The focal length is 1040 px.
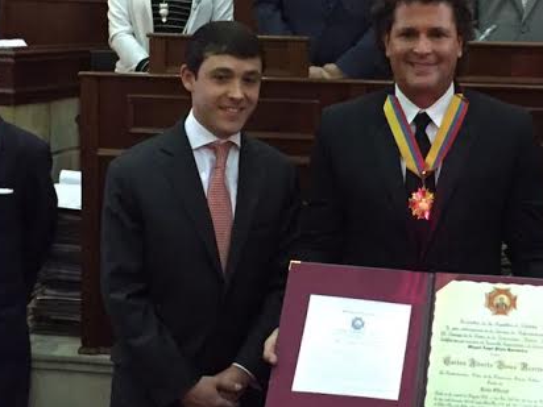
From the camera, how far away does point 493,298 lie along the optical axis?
155 cm

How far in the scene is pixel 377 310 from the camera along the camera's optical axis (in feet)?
5.19

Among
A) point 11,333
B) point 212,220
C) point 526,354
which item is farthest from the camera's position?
point 11,333

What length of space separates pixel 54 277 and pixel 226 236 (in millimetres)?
1107

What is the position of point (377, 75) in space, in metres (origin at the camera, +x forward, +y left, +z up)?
(2.84, -0.29, 0.35)

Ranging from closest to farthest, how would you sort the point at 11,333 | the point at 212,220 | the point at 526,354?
the point at 526,354 < the point at 212,220 < the point at 11,333

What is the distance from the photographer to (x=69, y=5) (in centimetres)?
451

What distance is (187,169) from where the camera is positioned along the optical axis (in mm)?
1796

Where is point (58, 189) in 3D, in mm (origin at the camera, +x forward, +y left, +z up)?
(3029, 601, 43)

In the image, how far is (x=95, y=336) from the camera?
2626 millimetres

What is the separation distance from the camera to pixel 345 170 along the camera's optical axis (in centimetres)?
171

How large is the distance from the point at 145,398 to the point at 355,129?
0.58m

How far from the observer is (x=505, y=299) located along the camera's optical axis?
1.55 m

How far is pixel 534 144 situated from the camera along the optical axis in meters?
1.70

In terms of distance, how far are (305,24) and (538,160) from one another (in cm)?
130

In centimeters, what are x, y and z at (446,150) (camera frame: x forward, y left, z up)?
(168, -28, 9)

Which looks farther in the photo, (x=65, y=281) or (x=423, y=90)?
(x=65, y=281)

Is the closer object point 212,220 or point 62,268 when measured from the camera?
point 212,220

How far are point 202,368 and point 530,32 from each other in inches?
54.9

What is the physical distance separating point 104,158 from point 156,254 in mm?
888

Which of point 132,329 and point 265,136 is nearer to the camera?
point 132,329

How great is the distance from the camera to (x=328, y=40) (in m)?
2.84

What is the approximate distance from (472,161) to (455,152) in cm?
3
